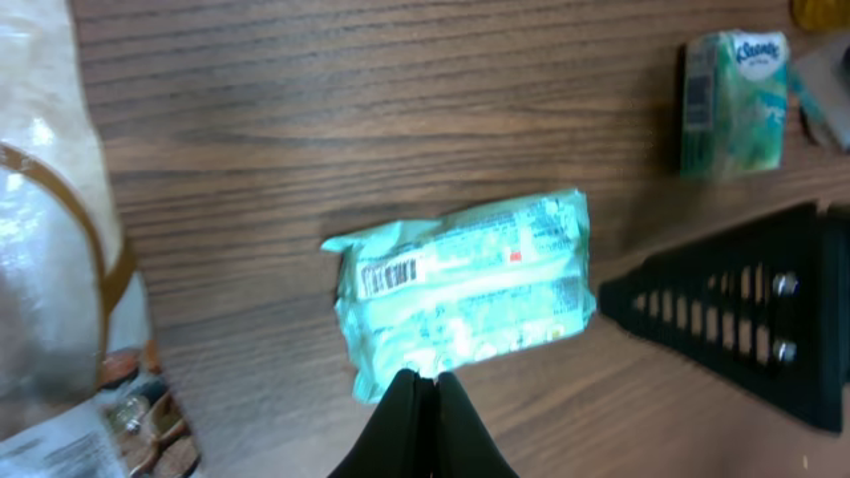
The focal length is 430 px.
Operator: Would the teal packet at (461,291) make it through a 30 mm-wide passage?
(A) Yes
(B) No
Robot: (B) No
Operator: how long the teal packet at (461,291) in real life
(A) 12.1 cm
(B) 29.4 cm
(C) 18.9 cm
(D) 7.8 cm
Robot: (A) 12.1 cm
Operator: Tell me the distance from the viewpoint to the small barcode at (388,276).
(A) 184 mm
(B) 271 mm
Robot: (A) 184 mm
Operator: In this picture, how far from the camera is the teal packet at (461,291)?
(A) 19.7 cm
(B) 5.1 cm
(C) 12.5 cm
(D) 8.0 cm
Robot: (A) 19.7 cm
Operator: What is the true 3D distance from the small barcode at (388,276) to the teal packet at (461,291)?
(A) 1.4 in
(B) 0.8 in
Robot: (A) 1.4 in
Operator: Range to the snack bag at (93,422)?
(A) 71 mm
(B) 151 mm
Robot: (B) 151 mm
